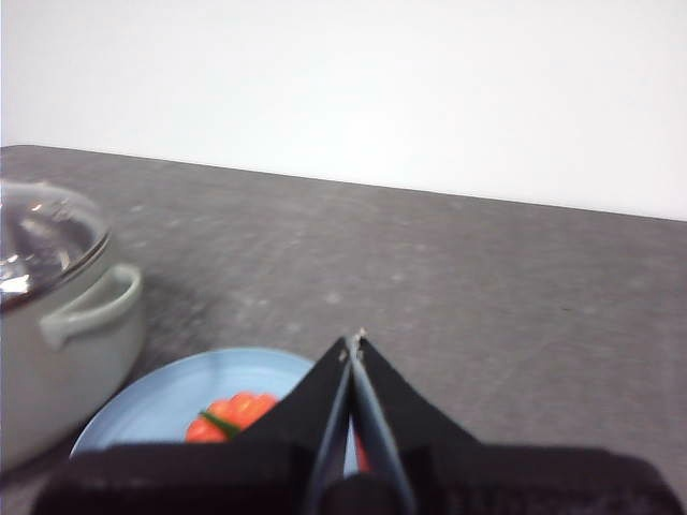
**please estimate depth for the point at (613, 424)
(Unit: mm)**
~390 mm.

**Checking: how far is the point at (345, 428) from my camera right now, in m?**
~0.114 m.

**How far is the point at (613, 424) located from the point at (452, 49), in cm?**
~52.8 cm.

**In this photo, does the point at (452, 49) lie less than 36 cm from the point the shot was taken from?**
No.

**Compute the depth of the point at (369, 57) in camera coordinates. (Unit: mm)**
~726 mm.

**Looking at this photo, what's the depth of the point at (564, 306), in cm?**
~52.8 cm.

